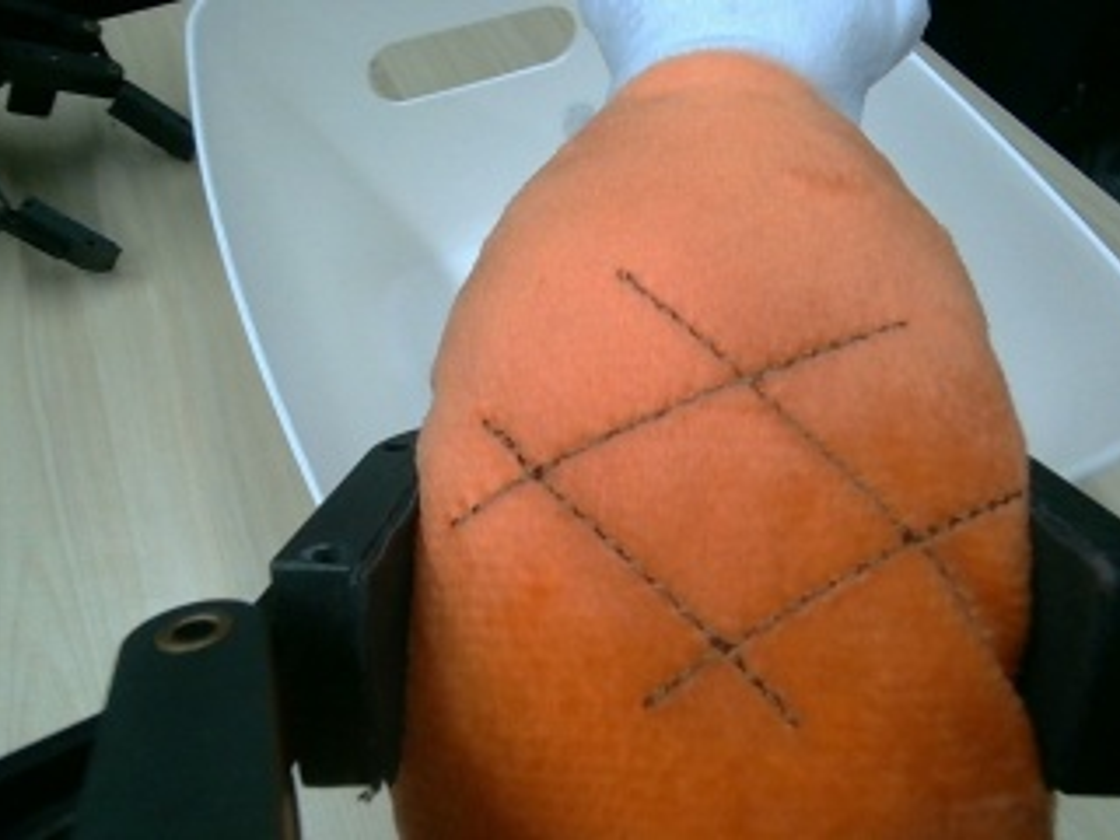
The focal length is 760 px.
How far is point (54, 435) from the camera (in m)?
0.32
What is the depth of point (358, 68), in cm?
28.3
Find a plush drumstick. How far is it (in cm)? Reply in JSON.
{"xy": [722, 610], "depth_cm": 6.7}
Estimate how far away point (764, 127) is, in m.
0.08
